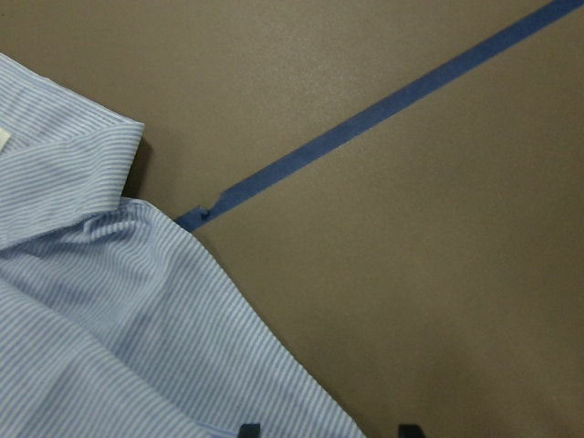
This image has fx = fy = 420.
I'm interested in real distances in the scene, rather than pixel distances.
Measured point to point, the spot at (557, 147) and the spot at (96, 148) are 8 inches apart.
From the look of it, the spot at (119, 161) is 8 inches from the camera.
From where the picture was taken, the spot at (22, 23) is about 10 inches away.
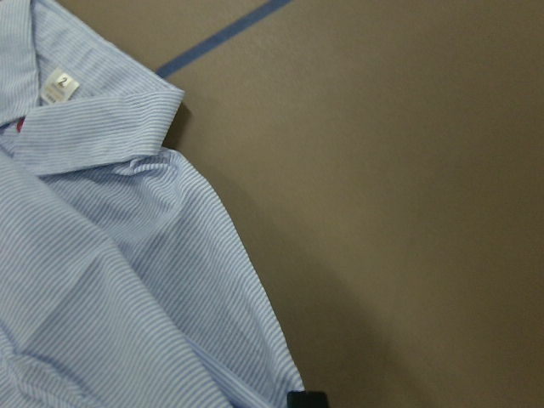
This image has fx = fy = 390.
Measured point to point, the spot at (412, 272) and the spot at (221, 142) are 5 inches apart.
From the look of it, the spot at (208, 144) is 10 inches from the camera.
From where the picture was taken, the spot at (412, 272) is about 9 inches away.
